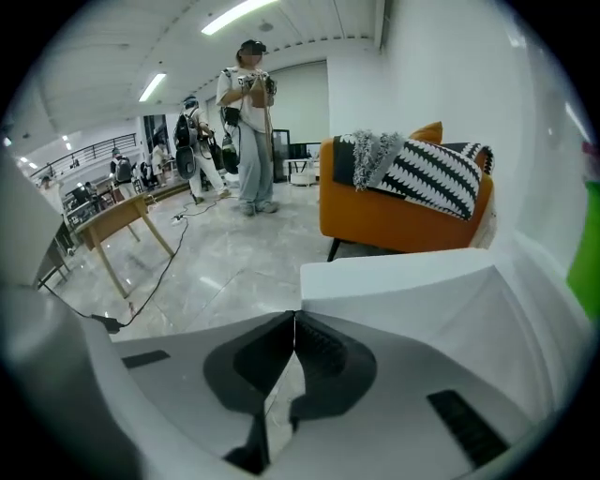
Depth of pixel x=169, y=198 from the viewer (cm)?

251.2

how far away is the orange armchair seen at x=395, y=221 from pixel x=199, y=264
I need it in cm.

98.3

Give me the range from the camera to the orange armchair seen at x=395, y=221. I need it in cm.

45.2

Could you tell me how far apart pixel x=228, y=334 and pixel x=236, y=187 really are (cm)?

302.3

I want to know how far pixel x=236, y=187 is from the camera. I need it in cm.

260.4

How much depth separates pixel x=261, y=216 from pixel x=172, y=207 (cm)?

54.8

